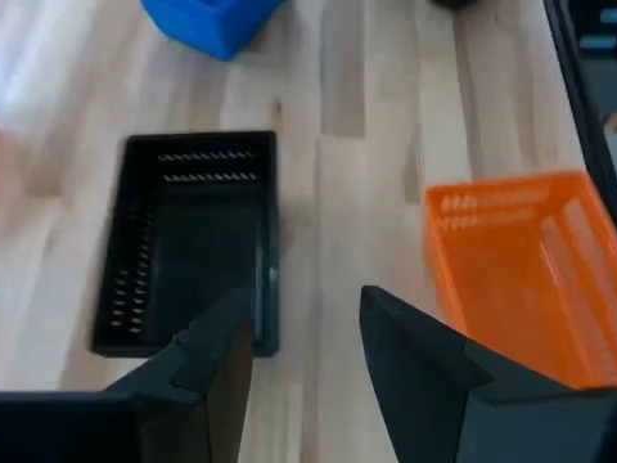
fingertip plane to the black basket located at (192, 237) (centimeters): 21.9
fingertip approach offset of the orange basket located at (541, 293) (centimeters): 17.8
required lateral move for the orange basket located at (541, 293): right
the black basket located at (192, 237) L/R of the fingertips: left
